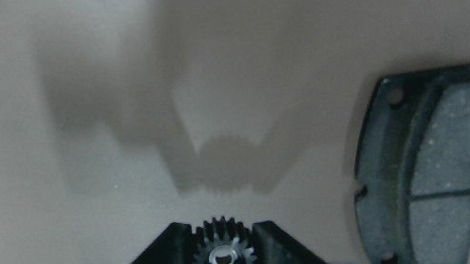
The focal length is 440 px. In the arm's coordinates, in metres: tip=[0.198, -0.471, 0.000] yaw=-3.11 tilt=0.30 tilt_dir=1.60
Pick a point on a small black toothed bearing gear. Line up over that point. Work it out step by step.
Small black toothed bearing gear: pixel (224, 257)
Spot straight below the gripper: (217, 218)
Offset right in the image: about 0.000 m
Offset up in the image: about 0.009 m (as if seen from straight overhead; perspective puts the point's pixel below the landing spot)
Image right, in the arm's axes = (cos(yaw), sin(yaw)) = (cos(-3.11), sin(-3.11)) = (-1.000, -0.032)
Image up, in the arm's axes = (-sin(yaw), cos(yaw)) = (0.032, -1.000)
Move = offset right * image right + offset up * image up = 0.000 * (-1.000, -0.032) + 0.009 * (0.032, -1.000) = (0.000, -0.009) m
Target = tip + move = (0.198, -0.471) + (0.000, -0.009) = (0.198, -0.480) m
Distance to move = sqrt(0.000^2 + (-0.009)^2) = 0.009 m
Already lined up (within 0.02 m)? 0.009 < 0.02, so yes
